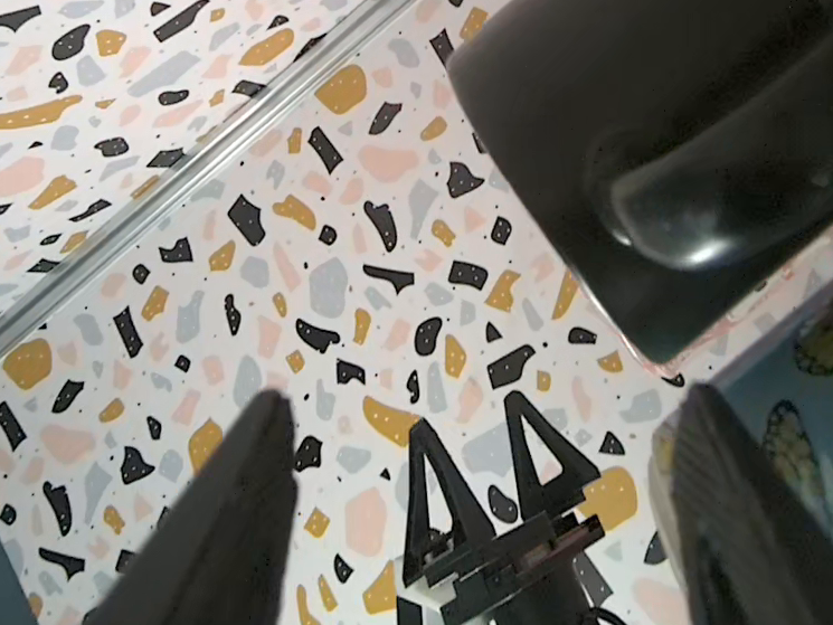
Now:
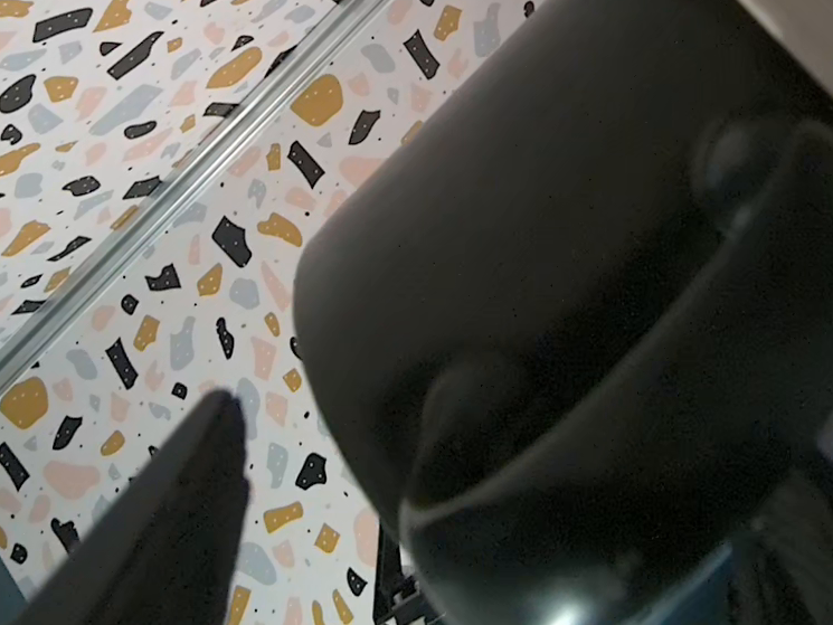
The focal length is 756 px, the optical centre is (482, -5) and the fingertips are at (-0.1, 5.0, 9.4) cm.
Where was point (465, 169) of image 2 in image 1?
out of view
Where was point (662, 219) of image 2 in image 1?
[787, 14]
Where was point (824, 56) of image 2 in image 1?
out of view
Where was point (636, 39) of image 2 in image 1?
out of view
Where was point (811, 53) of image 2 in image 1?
out of view
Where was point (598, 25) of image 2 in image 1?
out of view
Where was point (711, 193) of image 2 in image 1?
out of view
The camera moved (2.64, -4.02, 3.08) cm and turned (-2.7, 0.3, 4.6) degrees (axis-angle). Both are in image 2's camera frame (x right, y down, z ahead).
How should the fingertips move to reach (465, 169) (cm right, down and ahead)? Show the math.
Same point in image 1: out of view, so can't triangulate
Estimated depth: about 12.0 cm
Right of the camera: about -0.3 cm
Down from the camera: about 2.6 cm
Offset = (right, down, depth) - fingertips = (-0.3, 2.6, 12.0) - (-0.1, 5.0, 9.4) = (-0.2, -2.4, 2.6) cm
If I closed now, would that point be between the fingertips? no
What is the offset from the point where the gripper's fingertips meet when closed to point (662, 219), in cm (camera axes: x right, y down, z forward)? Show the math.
Same point in image 1: (787, 14)
Lens distortion: small
Without the rotation = (787, 14) rotated by (2.7, -0.3, -4.6) degrees = (782, -46)
Disparity in y = -46 - 219 = -265 px
Pixels from centre = -46 - (-5) = -41 px
Depth = (focal length * move down - pixels from centre * move ahead) / disparity = (756 * (-4.02) - (-41) * 3.08) / (-265) = (-3039.12 - (-126.28)) / (-265) = -2912.84 / (-265) = 11.0 cm
Right of the camera: about 2.6 cm
Down from the camera: about 3.1 cm
Offset = (right, down, depth) - fingertips = (2.6, 3.1, 11.0) - (-0.1, 5.0, 9.4) = (2.7, -1.9, 1.6) cm
If I closed now, would that point be between the fingertips? no
